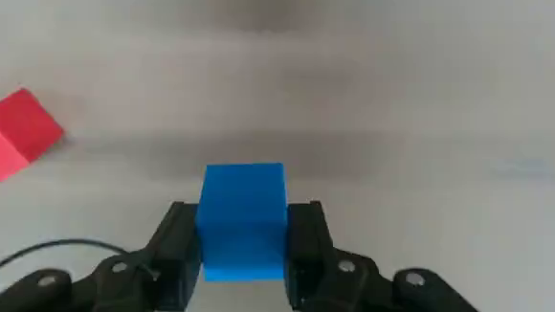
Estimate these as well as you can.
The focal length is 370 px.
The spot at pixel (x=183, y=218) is 98 millimetres above the work surface.
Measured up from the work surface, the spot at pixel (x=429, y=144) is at 0 millimetres.
